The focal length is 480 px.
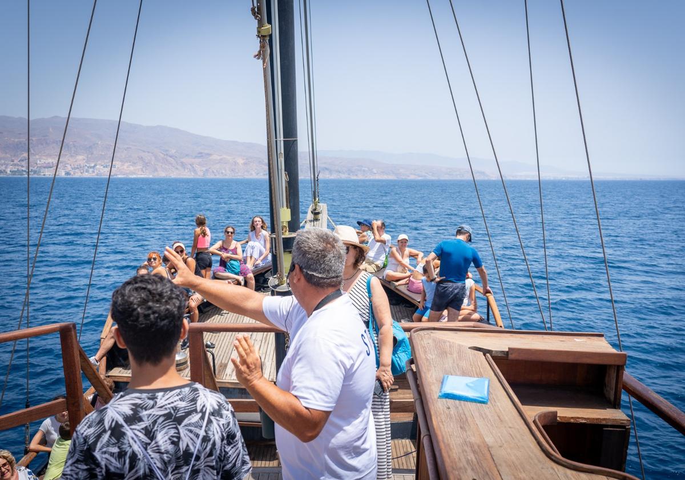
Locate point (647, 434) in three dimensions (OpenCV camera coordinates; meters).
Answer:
(5.97, 3.81, 9.50)

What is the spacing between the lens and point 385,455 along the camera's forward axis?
273cm

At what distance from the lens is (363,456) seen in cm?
192

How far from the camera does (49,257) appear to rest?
1144 inches

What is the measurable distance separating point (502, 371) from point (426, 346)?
601mm

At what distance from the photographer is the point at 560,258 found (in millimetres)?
29562

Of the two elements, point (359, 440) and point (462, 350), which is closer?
point (359, 440)

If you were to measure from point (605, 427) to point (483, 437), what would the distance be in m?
1.20

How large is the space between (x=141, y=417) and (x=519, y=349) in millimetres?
1851

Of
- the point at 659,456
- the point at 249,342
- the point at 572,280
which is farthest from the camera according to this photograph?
the point at 572,280

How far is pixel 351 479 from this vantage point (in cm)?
189

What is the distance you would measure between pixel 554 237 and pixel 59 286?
34.8 metres

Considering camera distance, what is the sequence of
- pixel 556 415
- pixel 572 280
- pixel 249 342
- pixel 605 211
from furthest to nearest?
pixel 605 211, pixel 572 280, pixel 556 415, pixel 249 342

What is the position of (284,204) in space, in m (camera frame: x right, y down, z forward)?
(-0.52, -0.32, 4.38)

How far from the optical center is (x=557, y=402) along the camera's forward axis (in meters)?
2.65

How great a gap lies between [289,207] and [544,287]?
20249mm

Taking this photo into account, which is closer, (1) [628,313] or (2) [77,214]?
(1) [628,313]

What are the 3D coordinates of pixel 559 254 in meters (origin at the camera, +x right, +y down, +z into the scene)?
(13.88, 0.93, 30.95)

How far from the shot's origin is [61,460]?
4.21 metres

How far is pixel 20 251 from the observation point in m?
31.2

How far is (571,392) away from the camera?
274cm

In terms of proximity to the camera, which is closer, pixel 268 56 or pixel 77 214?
pixel 268 56

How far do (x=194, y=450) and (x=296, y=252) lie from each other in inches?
30.2
